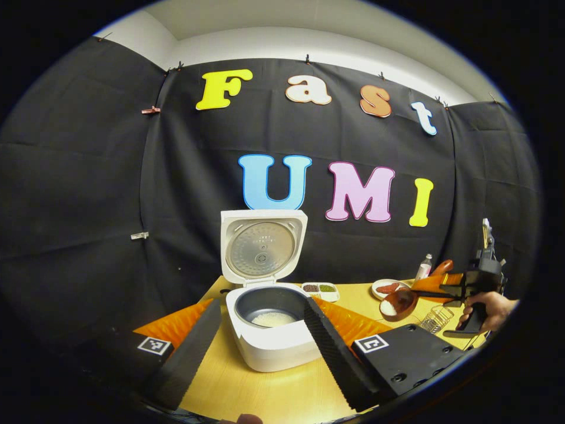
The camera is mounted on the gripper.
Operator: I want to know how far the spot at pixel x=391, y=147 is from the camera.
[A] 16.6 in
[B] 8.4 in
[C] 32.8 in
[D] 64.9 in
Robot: C
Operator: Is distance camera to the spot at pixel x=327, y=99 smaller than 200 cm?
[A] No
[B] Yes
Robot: B
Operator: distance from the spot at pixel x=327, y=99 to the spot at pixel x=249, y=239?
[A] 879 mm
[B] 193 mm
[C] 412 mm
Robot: A
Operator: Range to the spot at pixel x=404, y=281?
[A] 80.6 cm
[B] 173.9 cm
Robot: A
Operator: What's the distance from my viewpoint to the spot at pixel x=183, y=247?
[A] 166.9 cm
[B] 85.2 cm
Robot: B
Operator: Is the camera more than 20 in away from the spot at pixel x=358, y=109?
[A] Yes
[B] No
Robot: A
